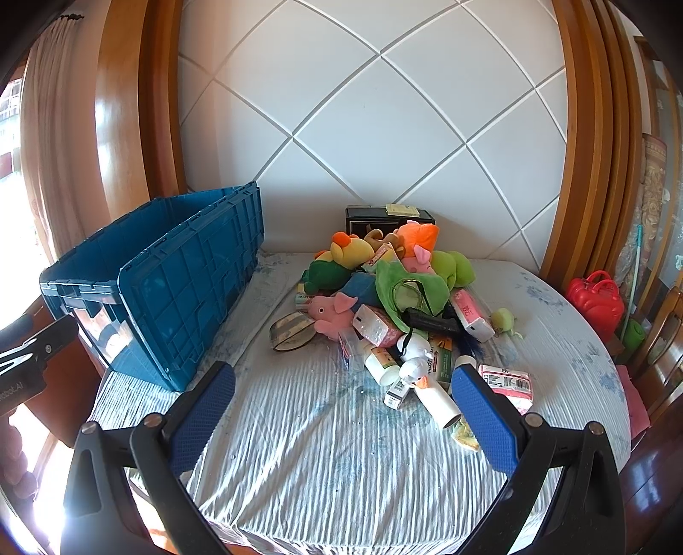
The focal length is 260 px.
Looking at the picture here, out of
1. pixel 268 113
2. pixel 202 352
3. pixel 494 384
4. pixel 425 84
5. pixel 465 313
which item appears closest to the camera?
pixel 494 384

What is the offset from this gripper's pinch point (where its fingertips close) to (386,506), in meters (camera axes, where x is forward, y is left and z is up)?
(0.158, -0.067, -0.288)

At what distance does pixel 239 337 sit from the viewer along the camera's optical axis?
24.00 inches

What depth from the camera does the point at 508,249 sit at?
0.94m

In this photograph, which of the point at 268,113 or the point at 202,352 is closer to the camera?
the point at 202,352

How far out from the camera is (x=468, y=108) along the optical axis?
666mm

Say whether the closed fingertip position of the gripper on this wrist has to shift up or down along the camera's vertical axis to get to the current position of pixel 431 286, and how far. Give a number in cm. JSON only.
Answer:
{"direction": "up", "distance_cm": 4.4}

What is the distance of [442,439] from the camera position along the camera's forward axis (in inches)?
15.03

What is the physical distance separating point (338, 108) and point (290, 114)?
162mm

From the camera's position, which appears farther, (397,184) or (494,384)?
(397,184)

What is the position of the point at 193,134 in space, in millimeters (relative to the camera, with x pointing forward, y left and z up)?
(769, 573, 599)

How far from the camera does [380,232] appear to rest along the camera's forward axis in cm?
72.8

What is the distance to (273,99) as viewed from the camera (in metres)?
0.71

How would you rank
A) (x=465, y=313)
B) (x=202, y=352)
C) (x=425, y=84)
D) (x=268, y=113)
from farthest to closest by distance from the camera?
1. (x=268, y=113)
2. (x=425, y=84)
3. (x=465, y=313)
4. (x=202, y=352)

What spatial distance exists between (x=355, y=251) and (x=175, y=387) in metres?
0.52

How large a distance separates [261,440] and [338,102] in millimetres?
946

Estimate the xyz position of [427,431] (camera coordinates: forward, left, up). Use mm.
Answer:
(398, -153, -252)

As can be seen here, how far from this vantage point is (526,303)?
0.69m

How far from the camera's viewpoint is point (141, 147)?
649 mm

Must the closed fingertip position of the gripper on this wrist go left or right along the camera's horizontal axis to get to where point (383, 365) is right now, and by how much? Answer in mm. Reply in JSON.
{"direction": "right", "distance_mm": 79}

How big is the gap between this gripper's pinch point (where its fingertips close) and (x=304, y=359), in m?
0.45

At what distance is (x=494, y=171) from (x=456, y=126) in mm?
221

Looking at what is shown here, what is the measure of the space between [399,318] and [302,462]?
0.34 m

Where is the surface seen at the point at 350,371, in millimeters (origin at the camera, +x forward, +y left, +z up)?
(518, -19, -167)

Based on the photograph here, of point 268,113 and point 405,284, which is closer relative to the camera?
point 405,284

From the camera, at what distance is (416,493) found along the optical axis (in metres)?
0.30

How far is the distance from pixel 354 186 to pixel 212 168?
555mm
